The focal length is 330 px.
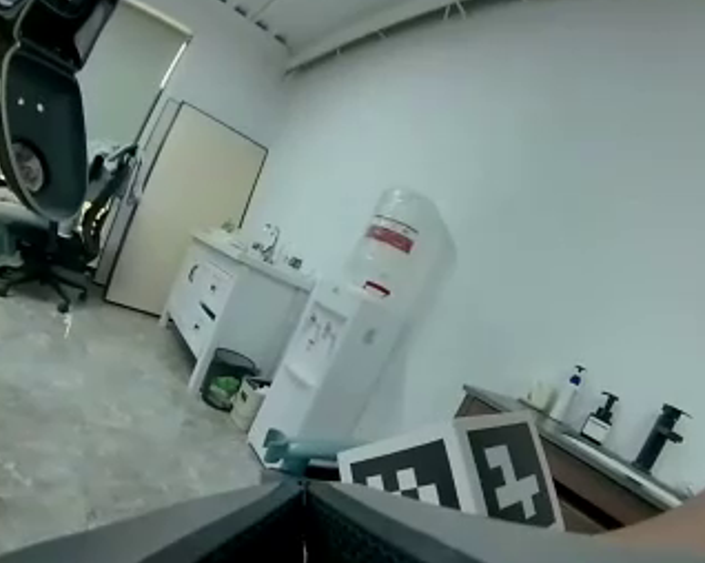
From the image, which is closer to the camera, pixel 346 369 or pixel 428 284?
pixel 346 369

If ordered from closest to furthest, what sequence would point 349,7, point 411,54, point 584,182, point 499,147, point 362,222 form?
point 584,182, point 499,147, point 362,222, point 411,54, point 349,7

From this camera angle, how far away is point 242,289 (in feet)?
5.716

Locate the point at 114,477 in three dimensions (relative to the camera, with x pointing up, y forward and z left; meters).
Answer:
(-0.633, 0.812, 0.766)

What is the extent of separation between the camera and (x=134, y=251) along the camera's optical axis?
2446mm

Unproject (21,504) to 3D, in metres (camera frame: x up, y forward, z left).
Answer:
(-0.577, 0.511, 0.865)

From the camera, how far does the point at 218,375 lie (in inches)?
67.67

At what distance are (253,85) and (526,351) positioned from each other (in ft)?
11.754

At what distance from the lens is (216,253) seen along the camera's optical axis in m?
1.983

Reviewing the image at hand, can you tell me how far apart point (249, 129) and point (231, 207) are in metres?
0.954

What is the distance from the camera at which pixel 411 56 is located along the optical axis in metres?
2.151

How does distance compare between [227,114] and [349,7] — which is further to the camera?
[227,114]

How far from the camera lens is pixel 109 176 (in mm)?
1900

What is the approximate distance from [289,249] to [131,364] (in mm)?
1274

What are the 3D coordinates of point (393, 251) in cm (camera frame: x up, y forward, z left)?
(12.3, 138.3, -16.8)

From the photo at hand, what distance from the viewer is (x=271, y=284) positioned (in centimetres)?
185.4

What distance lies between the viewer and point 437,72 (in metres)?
1.917

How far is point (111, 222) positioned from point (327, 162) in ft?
6.721

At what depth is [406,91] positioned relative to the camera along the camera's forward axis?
204.2 cm

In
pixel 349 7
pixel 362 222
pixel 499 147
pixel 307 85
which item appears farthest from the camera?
pixel 307 85

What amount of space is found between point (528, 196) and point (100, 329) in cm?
246.5

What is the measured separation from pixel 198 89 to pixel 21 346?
2900 mm

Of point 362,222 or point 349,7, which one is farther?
point 349,7
